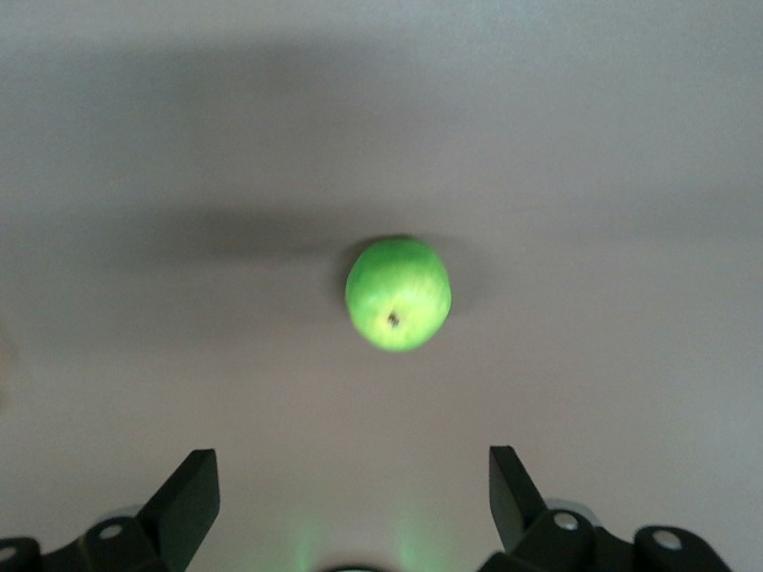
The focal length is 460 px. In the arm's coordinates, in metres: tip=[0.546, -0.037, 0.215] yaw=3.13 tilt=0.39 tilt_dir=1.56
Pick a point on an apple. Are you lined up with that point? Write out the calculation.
Apple: at (398, 285)
Going straight down, the gripper lands at: (367, 225)
Error right in the picture ≈ 0.022 m
Error up in the picture ≈ -0.022 m
Picture right, in the arm's axes = (cos(yaw), sin(yaw)) = (cos(3.13), sin(3.13)) = (-1.000, 0.012)
Picture up, in the arm's axes = (-sin(yaw), cos(yaw)) = (-0.012, -1.000)
Move = error right × picture right + error up × picture up = 0.022 × (-1.000, 0.012) + (-0.022) × (-0.012, -1.000) = (-0.022, 0.022) m
New position = tip + move = (0.546, -0.037) + (-0.022, 0.022) = (0.524, -0.015) m
Length of the move = √((-0.022)² + 0.022²) = 0.031 m
Lined up (within 0.02 m)? 0.031 ≥ 0.02, so no
